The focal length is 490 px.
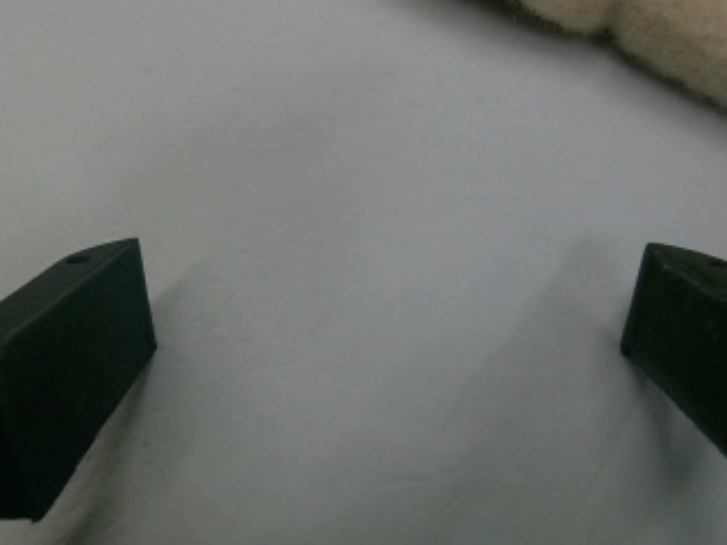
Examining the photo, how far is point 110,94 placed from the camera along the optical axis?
121mm

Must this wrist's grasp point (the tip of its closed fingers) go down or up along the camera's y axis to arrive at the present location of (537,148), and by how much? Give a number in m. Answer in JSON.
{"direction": "up", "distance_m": 0.032}

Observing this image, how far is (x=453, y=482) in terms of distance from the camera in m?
0.088

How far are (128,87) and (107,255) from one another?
2.61 inches

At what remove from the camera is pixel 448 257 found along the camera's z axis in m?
0.106

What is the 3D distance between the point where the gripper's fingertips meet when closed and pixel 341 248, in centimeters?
1.6

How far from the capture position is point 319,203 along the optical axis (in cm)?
11.1

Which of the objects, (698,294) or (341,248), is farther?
(341,248)

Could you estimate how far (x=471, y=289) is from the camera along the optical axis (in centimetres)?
10.4

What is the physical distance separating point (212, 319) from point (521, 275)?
0.213 feet

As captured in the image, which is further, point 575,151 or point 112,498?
point 575,151

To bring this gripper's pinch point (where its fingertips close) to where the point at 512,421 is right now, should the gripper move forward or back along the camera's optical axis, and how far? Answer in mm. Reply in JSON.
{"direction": "back", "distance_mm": 19}

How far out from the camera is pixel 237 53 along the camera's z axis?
0.128 meters

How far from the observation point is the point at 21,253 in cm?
10.3

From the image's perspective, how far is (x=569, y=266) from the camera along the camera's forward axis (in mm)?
107

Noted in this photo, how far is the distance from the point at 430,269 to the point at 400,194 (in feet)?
0.064

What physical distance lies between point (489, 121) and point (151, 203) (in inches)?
3.26

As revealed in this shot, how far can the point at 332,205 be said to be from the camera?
11.1cm

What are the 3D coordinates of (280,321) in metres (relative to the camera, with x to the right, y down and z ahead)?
(-0.017, 0.010, 0.099)

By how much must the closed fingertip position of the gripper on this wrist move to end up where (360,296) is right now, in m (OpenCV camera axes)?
(-0.009, 0.003, -0.010)

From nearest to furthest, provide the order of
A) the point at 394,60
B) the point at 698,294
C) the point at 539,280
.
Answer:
the point at 698,294, the point at 539,280, the point at 394,60

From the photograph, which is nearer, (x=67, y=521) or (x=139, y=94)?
(x=67, y=521)

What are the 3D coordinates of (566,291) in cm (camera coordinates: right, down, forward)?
(4.3, 0.4, 10.4)

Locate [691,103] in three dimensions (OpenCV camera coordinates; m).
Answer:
(0.085, -0.044, 0.128)

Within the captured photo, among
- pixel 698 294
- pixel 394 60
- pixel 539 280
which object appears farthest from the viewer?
pixel 394 60

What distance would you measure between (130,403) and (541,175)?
0.331 ft

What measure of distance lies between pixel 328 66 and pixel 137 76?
49mm
